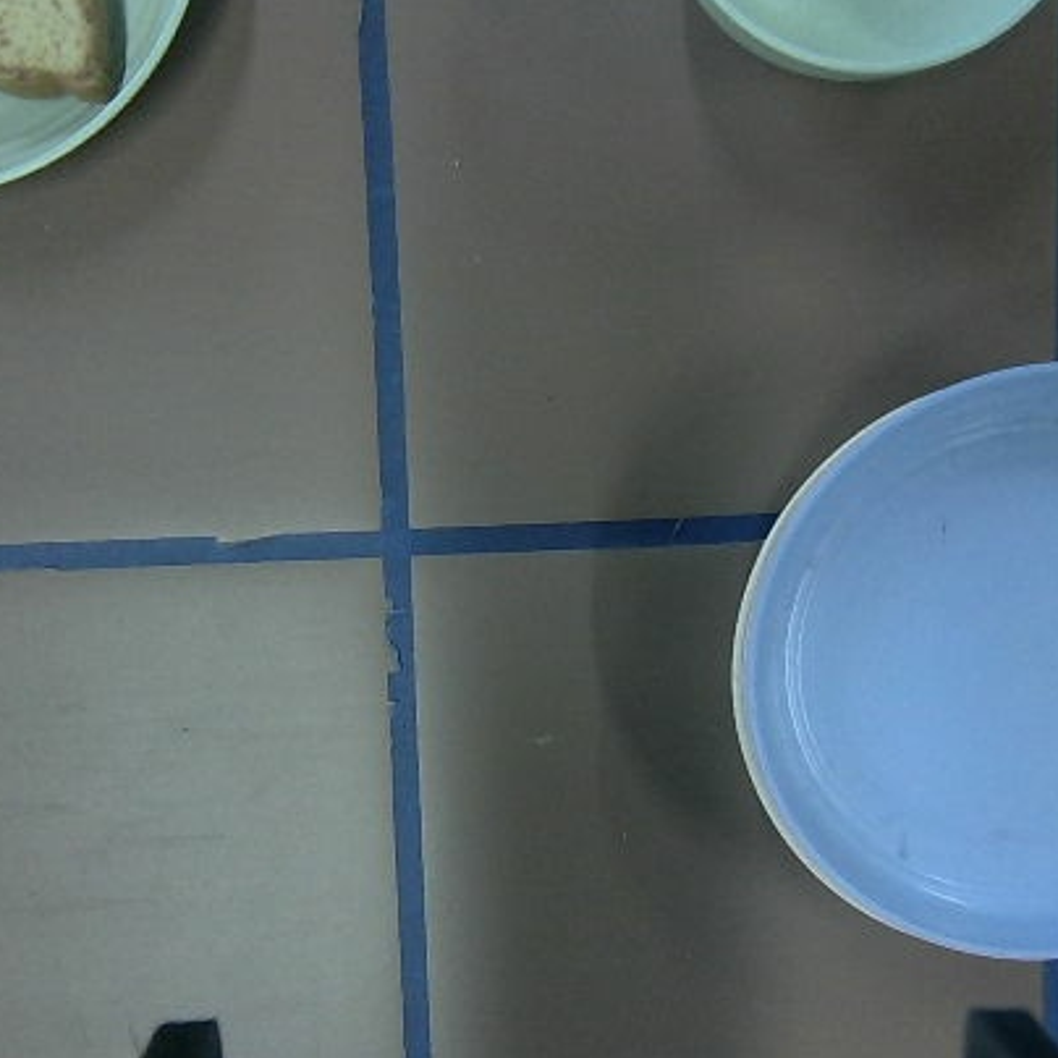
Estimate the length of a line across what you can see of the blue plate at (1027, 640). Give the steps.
Real size ≈ 20.6 cm
Edges: (1027, 367), (1027, 957)
Size in pixels = 957 - 367 = 590 px
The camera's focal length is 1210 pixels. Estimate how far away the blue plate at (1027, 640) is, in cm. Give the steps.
Depth = focal length * real size / size in pixels = 1210 * 20.6 / 590 = 42.2 cm
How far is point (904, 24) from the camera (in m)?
0.41
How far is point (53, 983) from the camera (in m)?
0.46
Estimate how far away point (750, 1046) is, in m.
0.46
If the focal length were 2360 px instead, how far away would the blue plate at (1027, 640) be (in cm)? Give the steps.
Depth = focal length * real size / size in pixels = 2360 * 20.6 / 590 = 82.4 cm
